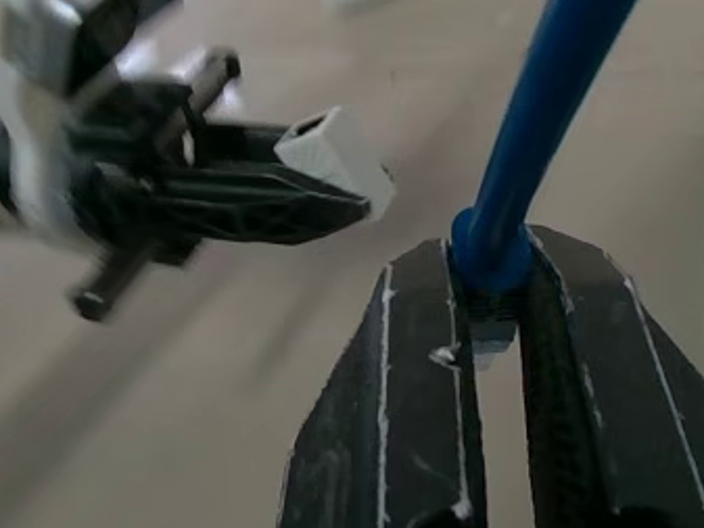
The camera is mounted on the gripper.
Q1. Estimate how far from the lens the coupler at (335,155) is. Tell me briefly.
A1. It's roughly 26.8 cm from the lens.

Q2. Which object lies further away from the lens, the spot at pixel (519,97) or the spot at pixel (65,128)? Tell me briefly.
A2. The spot at pixel (65,128) sits farther back.

Q3. Of the spot at pixel (260,345) and the spot at pixel (456,247), is the latter farther from the camera? Yes or no?
A3. No

Q4. So how far away from us is the spot at pixel (517,103) in this picture? Tell me briefly.
A4. The camera is 6.7 cm from the spot at pixel (517,103).

